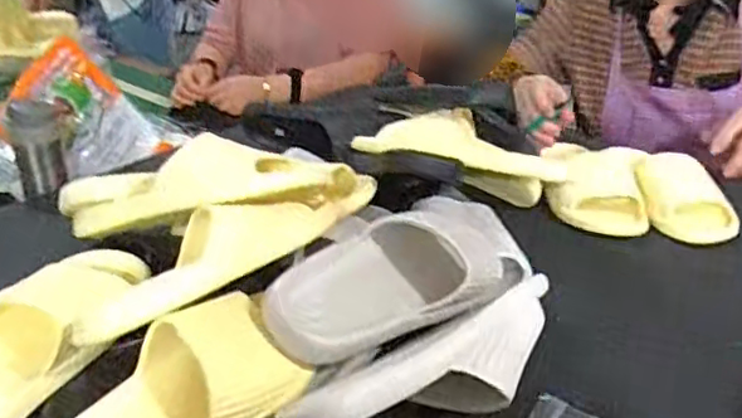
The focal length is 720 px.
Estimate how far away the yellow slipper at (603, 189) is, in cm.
95.0
